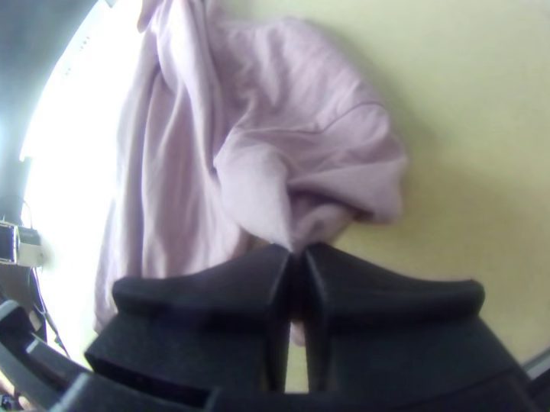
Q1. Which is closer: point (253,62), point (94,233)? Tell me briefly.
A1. It's point (253,62).

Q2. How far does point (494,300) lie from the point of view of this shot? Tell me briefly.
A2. I'd say 4.4in.

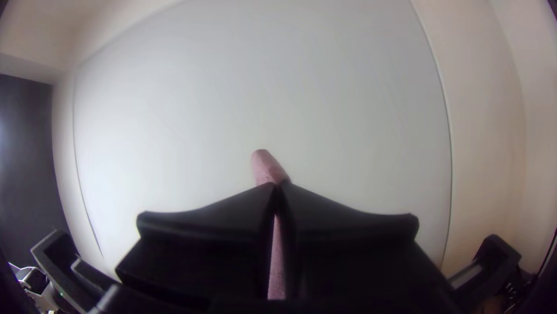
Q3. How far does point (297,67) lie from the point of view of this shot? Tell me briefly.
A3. I'd say 23.3in.

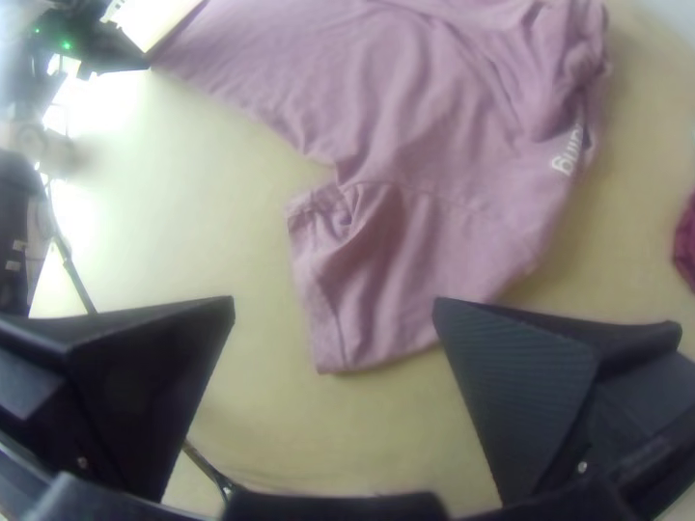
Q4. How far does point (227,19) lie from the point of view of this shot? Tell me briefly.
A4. I'd say 13.2in.

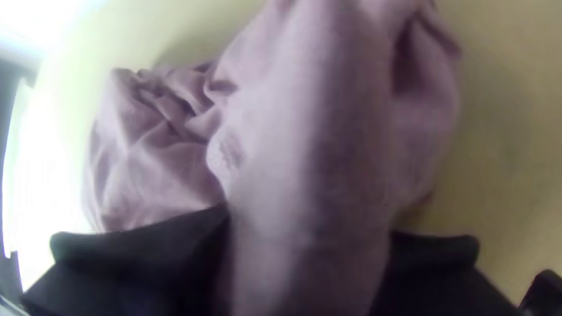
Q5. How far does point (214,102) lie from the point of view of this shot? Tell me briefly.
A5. I'd say 4.4in.

